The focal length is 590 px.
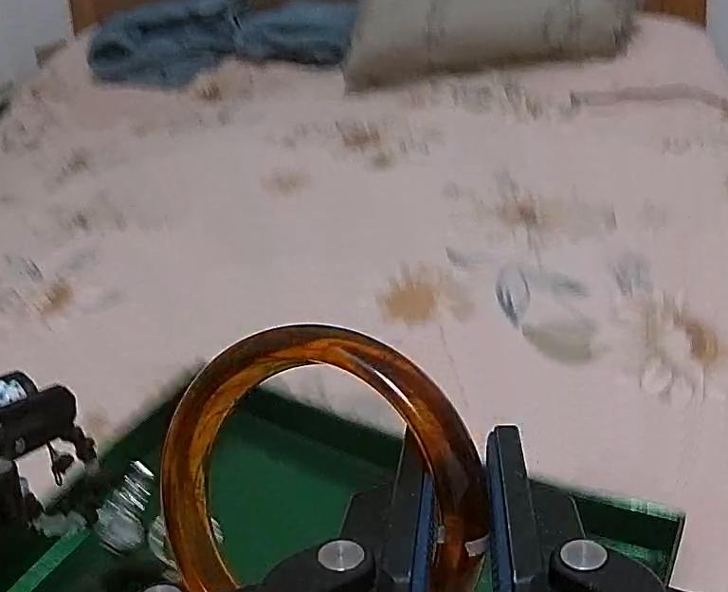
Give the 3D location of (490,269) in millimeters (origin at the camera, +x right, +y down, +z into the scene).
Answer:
(103, -21, 472)

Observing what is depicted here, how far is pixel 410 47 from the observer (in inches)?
37.61

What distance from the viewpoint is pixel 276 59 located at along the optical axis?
46.74 inches

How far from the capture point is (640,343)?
36.6 cm

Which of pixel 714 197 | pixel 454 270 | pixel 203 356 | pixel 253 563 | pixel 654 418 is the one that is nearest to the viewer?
pixel 253 563

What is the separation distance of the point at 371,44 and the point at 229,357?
0.967 metres

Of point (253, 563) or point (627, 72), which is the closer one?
point (253, 563)

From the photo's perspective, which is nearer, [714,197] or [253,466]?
[253,466]

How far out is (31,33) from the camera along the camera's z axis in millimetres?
1719

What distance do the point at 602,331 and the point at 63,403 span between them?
338 mm

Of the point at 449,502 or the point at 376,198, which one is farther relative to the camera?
the point at 376,198

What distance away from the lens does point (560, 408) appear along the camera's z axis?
1.083ft

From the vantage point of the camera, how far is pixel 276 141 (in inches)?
34.14

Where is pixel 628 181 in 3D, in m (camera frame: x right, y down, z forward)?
(0.292, -0.129, 0.596)

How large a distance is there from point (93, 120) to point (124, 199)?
58.6cm

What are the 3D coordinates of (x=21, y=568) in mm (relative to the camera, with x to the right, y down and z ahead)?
(-201, 151, 265)

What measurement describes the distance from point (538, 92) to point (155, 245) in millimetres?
653

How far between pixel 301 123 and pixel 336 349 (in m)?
0.864

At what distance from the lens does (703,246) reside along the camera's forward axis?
460 millimetres

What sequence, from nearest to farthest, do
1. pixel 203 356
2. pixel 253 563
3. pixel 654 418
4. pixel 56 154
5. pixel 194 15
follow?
pixel 253 563 → pixel 654 418 → pixel 203 356 → pixel 56 154 → pixel 194 15

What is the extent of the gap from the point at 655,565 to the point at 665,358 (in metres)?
0.166

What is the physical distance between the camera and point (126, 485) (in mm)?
317

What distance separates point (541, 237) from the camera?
50.9 centimetres
